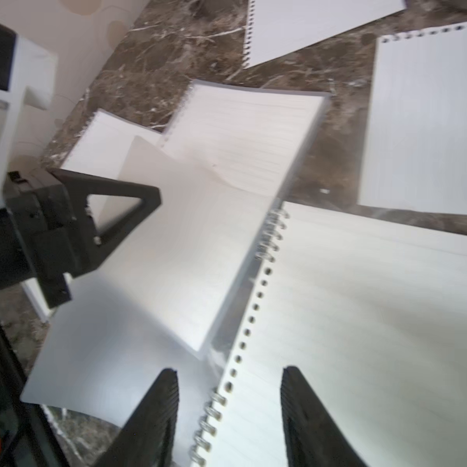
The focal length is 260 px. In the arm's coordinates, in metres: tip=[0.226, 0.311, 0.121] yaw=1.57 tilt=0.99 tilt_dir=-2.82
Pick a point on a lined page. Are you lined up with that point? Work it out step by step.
Lined page: pixel (376, 300)
Going straight down, the gripper lands at: (295, 376)
Gap right in the picture ≈ 0.059 m
Gap up in the picture ≈ 0.044 m
Picture right, in the arm's axes = (cos(yaw), sin(yaw)) = (cos(1.57), sin(1.57)) = (0.001, 1.000)
Picture up, in the arm's axes = (-sin(yaw), cos(yaw)) = (-1.000, 0.001)
Move = gap right × picture right + gap up × picture up = 0.059 × (0.001, 1.000) + 0.044 × (-1.000, 0.001) = (-0.044, 0.059) m
Target = tip + move = (0.226, 0.311) + (-0.044, 0.059) = (0.182, 0.370) m
Length of the move = √((-0.044)² + 0.059²) = 0.074 m
Lined up (within 0.02 m)? 0.074 ≥ 0.02, so no
